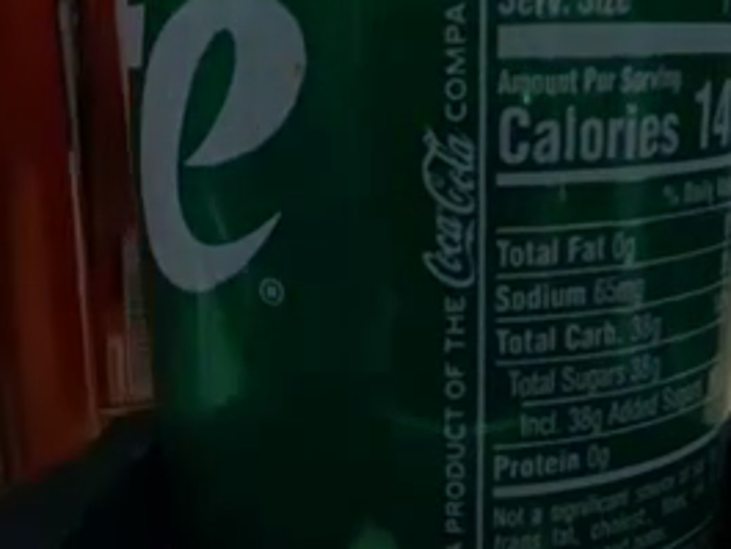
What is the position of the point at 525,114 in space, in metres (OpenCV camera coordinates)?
(0.013, -0.013, 0.071)

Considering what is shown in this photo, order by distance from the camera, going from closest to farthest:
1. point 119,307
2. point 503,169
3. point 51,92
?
point 503,169 < point 51,92 < point 119,307

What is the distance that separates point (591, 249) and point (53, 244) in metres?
0.09

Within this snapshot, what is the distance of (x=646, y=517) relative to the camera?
0.08 metres

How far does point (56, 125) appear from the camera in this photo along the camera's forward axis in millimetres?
133

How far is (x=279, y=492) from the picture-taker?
80mm

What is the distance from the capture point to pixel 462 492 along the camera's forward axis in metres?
0.08

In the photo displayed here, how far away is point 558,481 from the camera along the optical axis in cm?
7.7

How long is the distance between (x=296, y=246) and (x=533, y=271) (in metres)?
0.02

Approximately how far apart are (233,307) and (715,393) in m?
0.05

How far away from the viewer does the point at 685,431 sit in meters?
0.08

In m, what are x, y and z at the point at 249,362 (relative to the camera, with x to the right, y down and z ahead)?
(-0.010, 0.008, 0.079)

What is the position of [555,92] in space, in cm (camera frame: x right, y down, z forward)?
(1.5, -1.4, 7.1)

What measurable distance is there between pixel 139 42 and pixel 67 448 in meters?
0.09

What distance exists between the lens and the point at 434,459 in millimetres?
76

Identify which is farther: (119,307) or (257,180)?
(119,307)

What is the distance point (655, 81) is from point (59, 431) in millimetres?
108

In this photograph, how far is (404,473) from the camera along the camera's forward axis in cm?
7.6

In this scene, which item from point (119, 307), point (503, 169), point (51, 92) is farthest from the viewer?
point (119, 307)

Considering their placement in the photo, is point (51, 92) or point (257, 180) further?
point (51, 92)

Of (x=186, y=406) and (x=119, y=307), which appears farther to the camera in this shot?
(x=119, y=307)

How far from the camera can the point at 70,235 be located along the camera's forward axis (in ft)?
0.47
